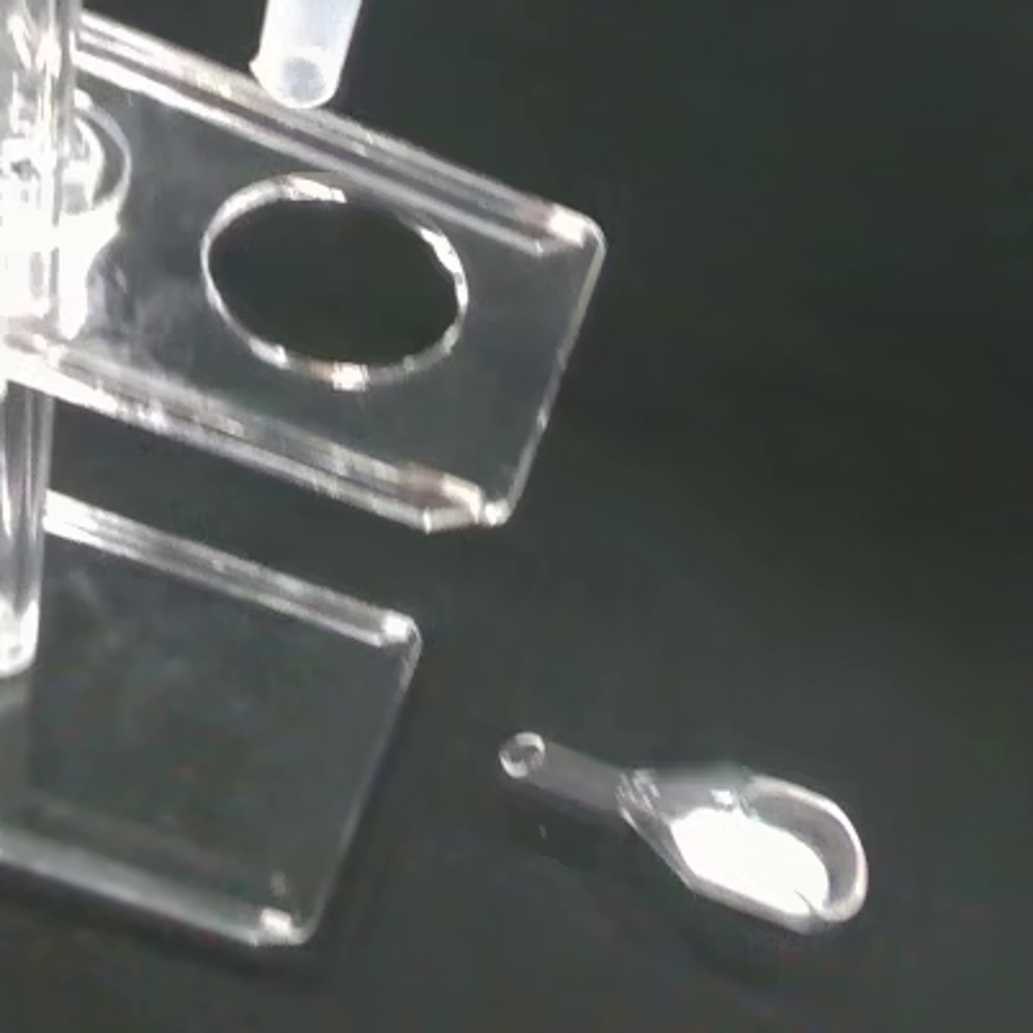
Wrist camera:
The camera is 396 mm above the table.
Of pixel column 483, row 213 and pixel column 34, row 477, pixel column 34, row 477 is lower.
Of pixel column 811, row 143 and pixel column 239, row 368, pixel column 239, row 368 is higher.
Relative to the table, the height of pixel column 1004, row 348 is 0 mm.
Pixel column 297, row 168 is 187 mm above the table.
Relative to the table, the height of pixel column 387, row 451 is 183 mm.
